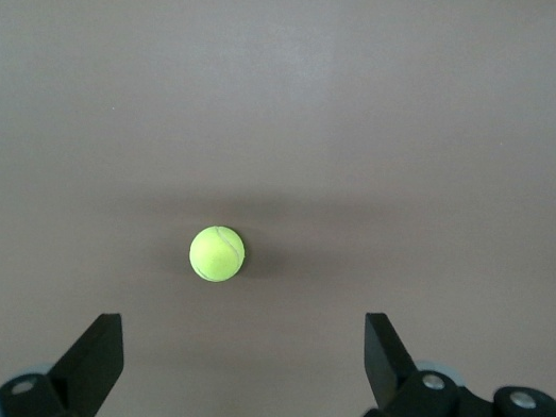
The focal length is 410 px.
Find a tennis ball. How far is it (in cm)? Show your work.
Location: (217, 249)
Edge pixels: (189, 254), (243, 254)
Apparent size = 243 - 189 = 54 px
Physical size: about 6.7 cm
Distance = focal length * physical size / apparent size = 410 * 6.7 / 54 = 50.9 cm
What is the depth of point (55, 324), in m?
0.55
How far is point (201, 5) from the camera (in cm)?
49.8
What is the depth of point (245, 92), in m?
0.51
